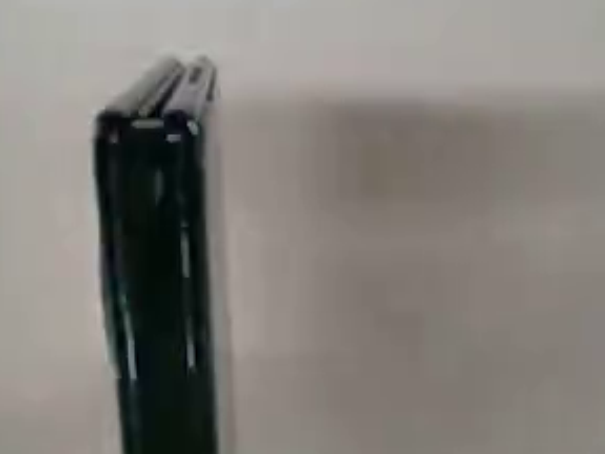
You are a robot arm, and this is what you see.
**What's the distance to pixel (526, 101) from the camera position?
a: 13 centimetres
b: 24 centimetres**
b

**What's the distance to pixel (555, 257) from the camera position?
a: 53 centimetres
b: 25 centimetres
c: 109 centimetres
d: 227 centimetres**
b

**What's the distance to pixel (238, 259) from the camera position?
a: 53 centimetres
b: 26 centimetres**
b

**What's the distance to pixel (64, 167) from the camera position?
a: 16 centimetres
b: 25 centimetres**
b

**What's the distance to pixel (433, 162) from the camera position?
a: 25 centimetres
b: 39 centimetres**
a

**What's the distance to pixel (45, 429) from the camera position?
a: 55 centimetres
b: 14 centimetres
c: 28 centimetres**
c

